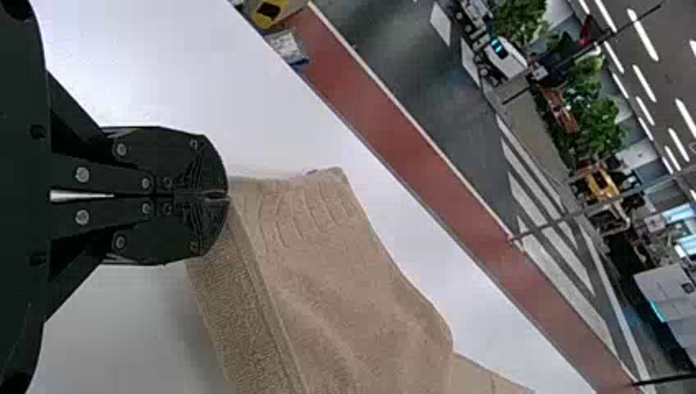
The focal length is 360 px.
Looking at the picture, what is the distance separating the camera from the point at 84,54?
293 millimetres

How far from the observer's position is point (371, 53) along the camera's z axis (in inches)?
129.01

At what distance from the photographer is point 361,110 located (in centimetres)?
260.5

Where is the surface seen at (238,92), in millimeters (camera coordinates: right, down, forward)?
(-124, -116, 401)

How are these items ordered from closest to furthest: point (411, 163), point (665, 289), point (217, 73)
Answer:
1. point (217, 73)
2. point (411, 163)
3. point (665, 289)

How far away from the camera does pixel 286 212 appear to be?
0.362 m

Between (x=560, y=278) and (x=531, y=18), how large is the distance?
6287mm

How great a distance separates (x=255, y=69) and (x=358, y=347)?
13.43 inches

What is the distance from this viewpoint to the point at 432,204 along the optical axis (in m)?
2.740

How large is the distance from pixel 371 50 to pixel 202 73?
10.552ft

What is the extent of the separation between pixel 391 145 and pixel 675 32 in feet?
19.641

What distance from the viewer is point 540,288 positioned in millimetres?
3568

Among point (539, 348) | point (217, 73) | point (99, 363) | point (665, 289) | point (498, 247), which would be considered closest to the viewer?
point (99, 363)

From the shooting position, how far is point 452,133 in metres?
3.908

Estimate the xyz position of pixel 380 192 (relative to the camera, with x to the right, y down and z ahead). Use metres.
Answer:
(0.046, -0.004, 0.515)

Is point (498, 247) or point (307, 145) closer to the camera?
point (307, 145)

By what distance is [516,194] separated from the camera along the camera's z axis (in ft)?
15.001

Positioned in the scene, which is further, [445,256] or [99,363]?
[445,256]

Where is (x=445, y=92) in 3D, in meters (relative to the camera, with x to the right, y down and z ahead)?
(1.248, -1.318, 4.545)

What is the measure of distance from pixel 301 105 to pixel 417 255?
26.5 centimetres

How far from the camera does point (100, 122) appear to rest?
0.277 meters

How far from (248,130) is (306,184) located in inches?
3.37

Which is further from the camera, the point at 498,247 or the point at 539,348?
the point at 498,247
